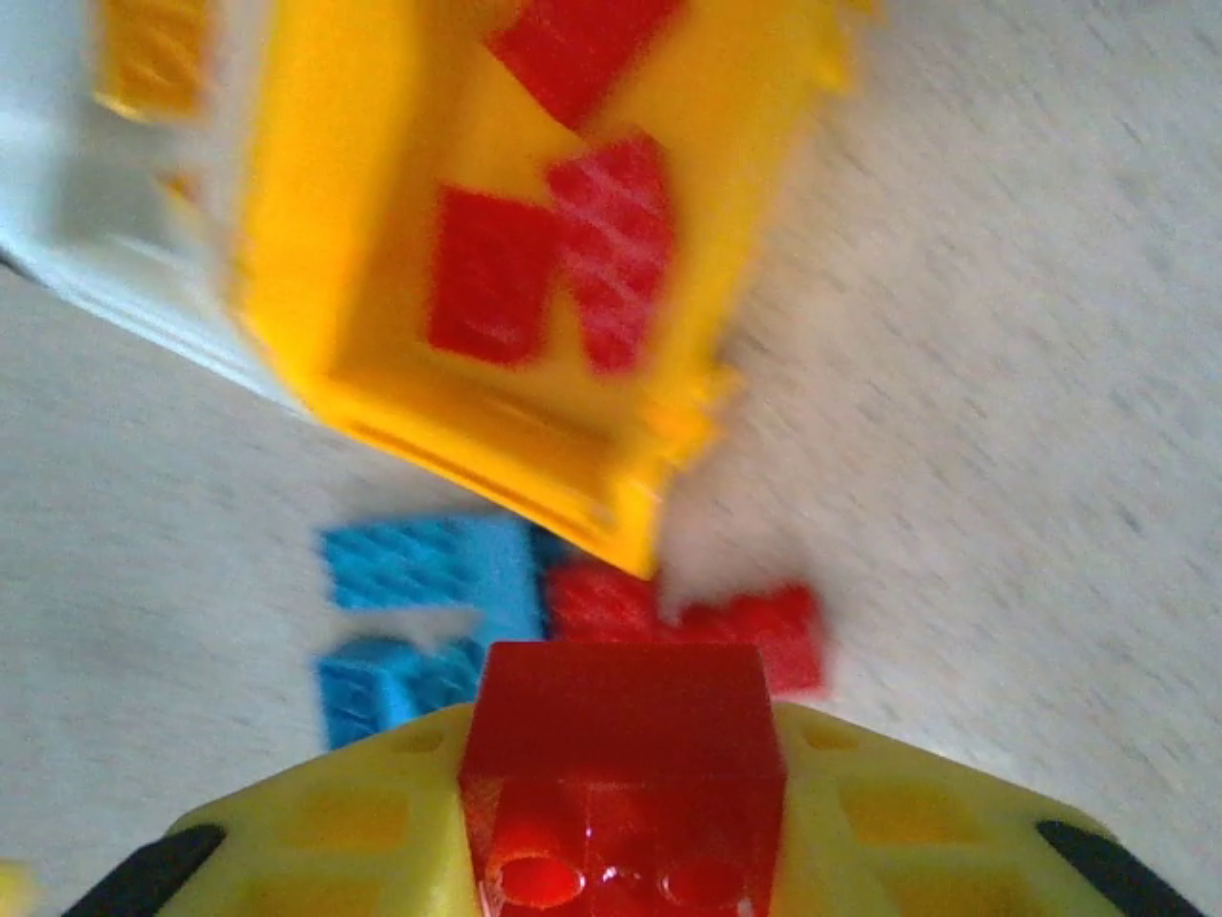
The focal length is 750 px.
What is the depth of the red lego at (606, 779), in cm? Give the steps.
Physical size ~ 3.1 cm
Opposite edges: (459, 779), (783, 779)
Size in pixels = 783 - 459 = 324 px
Depth = focal length * physical size / size in pixels = 750 * 3.1 / 324 = 7.2 cm
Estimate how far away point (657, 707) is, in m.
0.078
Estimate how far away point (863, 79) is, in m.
0.199
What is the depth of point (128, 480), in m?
0.324
